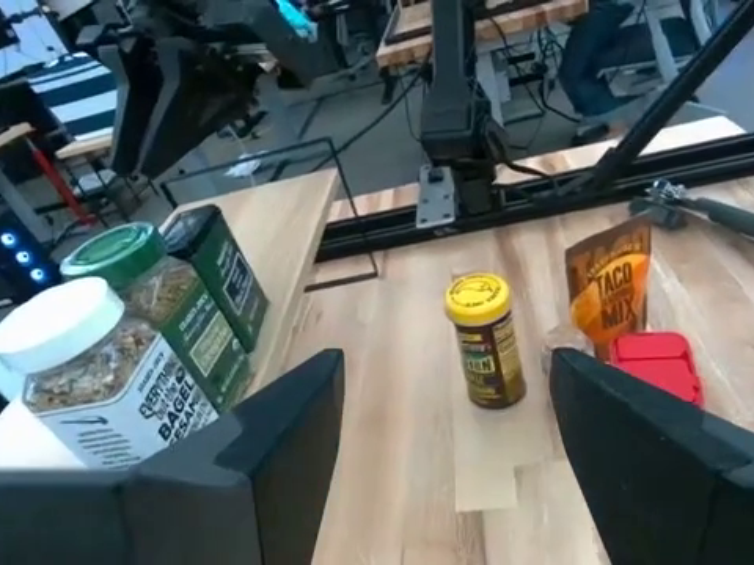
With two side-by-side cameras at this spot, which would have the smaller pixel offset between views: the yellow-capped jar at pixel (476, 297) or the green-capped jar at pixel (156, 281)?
the yellow-capped jar
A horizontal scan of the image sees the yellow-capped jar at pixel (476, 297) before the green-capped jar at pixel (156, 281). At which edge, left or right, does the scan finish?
left
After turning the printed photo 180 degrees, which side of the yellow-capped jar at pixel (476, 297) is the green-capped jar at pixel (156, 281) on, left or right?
right
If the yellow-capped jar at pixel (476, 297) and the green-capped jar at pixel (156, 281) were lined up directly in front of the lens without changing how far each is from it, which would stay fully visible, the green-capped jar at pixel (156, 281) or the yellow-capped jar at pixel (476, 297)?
the green-capped jar
